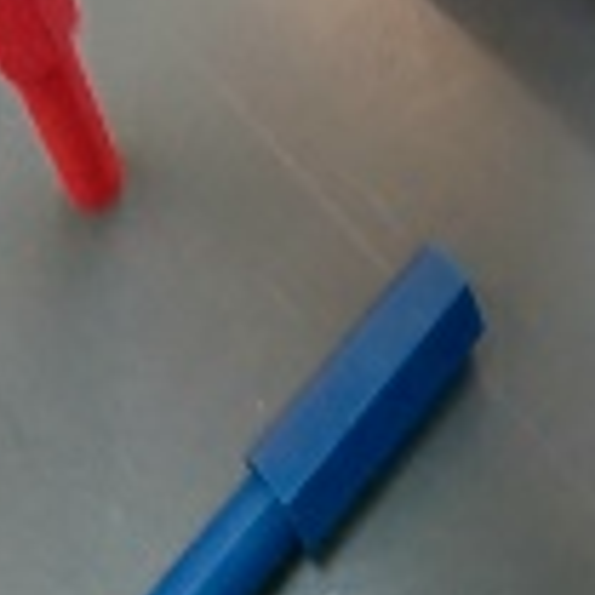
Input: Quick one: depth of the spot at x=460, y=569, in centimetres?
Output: 19.7
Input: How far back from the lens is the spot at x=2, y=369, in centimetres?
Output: 23.4
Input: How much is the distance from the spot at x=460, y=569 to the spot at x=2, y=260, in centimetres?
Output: 13.2
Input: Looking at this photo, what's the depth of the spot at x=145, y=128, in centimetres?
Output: 25.6
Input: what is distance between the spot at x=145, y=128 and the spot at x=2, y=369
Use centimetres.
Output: 6.0
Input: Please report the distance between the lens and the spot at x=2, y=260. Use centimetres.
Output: 24.6
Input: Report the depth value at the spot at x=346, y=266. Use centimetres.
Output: 23.0
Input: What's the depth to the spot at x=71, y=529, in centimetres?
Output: 21.5
